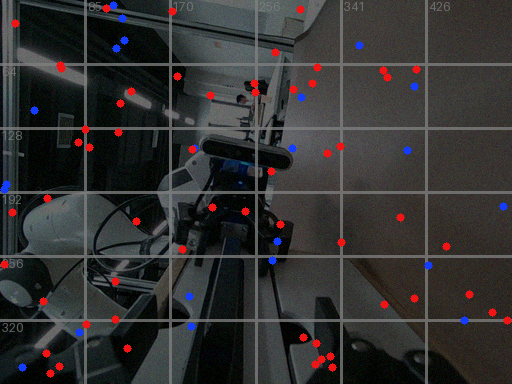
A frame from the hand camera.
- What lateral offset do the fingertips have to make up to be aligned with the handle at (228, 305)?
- 5 mm to the left
